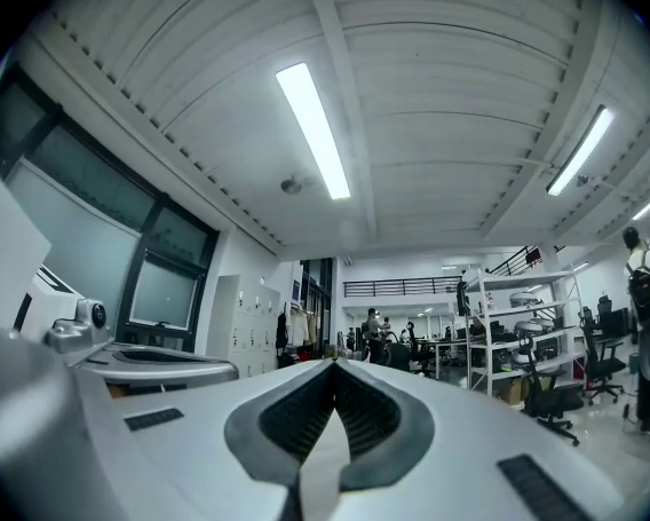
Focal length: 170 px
The photo places the spot at x=179, y=249 at a depth of 1.9 meters.
The distance between the lens and the spot at x=379, y=220 is 2.4 meters.
In camera coordinates, the spot at x=317, y=208 has a depth of 2.3 meters.
Looking at the spot at x=407, y=187 and the spot at x=354, y=136, the one further back is the spot at x=407, y=187.
Along the camera's viewing axis, the spot at x=306, y=286 is 4.4 meters out.
The spot at x=314, y=326 is at a depth of 3.5 meters.
Taking depth into account, the spot at x=407, y=187 and the spot at x=379, y=220 are 0.7 meters apart.
The segment joining the spot at x=179, y=249 and the spot at x=306, y=286 has a length of 3.0 meters.
